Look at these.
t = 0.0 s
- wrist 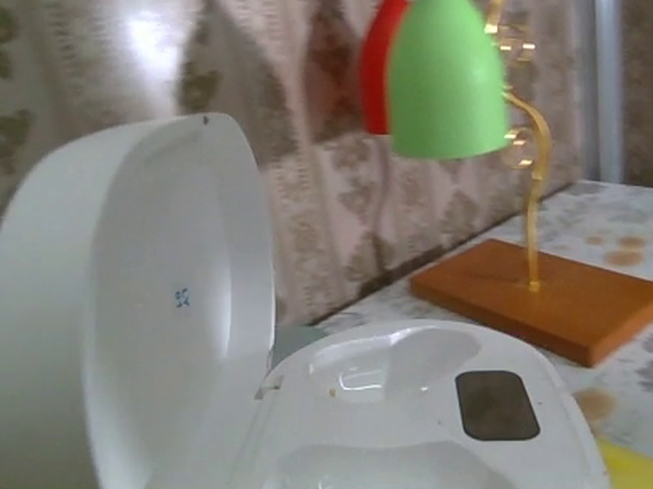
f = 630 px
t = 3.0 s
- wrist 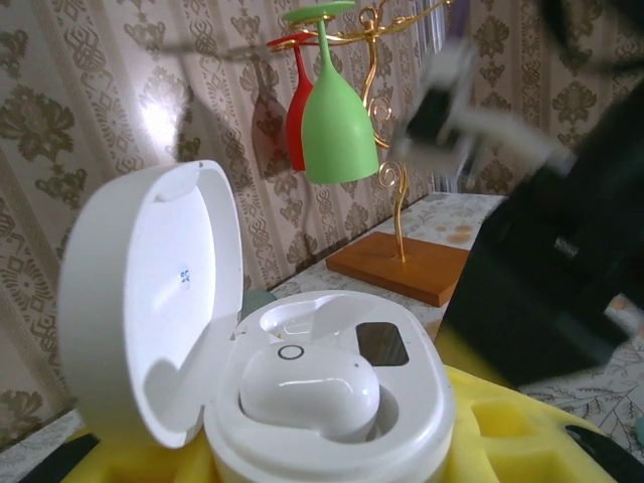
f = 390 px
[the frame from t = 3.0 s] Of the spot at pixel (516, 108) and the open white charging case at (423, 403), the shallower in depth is the open white charging case at (423, 403).
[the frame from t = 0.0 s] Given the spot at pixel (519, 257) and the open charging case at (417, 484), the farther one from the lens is the spot at pixel (519, 257).
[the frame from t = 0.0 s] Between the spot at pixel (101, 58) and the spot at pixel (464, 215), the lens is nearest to the spot at pixel (101, 58).
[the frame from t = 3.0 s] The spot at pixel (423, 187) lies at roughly 88.0cm from the camera.
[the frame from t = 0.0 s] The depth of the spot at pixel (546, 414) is 6.9cm.
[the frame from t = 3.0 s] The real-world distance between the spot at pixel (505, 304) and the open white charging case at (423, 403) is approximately 9.8cm.
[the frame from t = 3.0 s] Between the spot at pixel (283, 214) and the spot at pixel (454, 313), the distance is 48.8cm.
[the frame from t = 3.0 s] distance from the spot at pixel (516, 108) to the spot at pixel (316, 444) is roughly 83.4cm
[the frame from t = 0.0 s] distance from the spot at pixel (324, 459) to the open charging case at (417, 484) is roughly 1.0cm
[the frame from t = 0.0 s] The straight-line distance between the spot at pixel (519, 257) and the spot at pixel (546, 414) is 56.4cm.
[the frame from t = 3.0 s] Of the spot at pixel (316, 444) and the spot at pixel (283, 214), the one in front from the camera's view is the spot at pixel (316, 444).
